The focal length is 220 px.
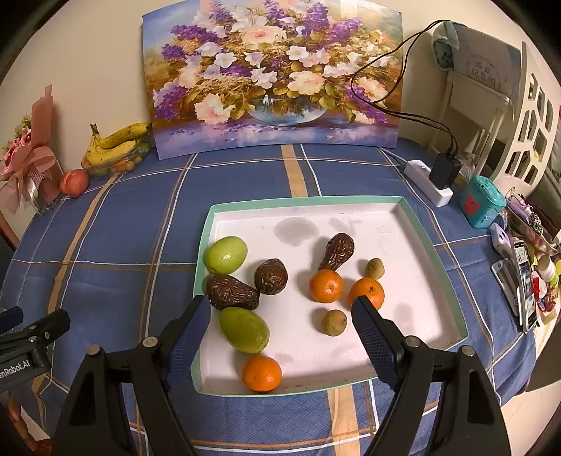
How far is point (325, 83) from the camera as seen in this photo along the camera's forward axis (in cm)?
35.2

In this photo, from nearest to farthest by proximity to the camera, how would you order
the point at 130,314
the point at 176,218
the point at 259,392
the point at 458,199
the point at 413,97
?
the point at 259,392 < the point at 130,314 < the point at 176,218 < the point at 458,199 < the point at 413,97

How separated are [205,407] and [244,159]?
40.3 cm

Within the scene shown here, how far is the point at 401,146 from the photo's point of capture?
0.469m

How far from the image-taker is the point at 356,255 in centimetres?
25.7

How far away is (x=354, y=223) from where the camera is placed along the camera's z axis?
0.953ft

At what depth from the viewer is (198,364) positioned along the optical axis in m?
0.164

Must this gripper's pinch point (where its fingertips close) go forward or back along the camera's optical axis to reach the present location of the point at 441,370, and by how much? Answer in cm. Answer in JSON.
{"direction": "back", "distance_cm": 7.5}

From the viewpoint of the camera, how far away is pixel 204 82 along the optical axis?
1.083ft

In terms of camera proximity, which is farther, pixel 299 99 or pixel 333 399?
pixel 299 99

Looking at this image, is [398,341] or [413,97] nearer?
[398,341]

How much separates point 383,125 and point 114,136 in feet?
2.143

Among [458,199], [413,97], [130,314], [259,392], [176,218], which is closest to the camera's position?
[259,392]

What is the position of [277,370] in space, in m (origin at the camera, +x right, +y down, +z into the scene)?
(-0.001, 0.108, 0.156)

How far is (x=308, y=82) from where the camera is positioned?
350 millimetres

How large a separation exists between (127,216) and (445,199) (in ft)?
1.915

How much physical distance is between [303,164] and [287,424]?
0.387 metres

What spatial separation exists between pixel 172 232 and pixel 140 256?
0.196ft

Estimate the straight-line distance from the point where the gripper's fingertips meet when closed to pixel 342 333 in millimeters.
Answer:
96

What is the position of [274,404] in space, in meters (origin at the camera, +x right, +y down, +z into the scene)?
(-0.005, 0.150, 0.156)

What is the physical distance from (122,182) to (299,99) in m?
0.425

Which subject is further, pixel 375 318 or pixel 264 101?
pixel 264 101

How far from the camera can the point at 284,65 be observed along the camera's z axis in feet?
1.062

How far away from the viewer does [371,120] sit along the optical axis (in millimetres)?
405

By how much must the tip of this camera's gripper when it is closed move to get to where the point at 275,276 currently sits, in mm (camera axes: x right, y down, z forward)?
(-5, -2, 80)

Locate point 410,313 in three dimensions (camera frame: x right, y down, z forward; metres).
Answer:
(0.152, 0.083, 0.205)

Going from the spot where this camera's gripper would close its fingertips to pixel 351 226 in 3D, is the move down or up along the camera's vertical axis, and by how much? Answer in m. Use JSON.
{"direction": "up", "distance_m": 0.057}
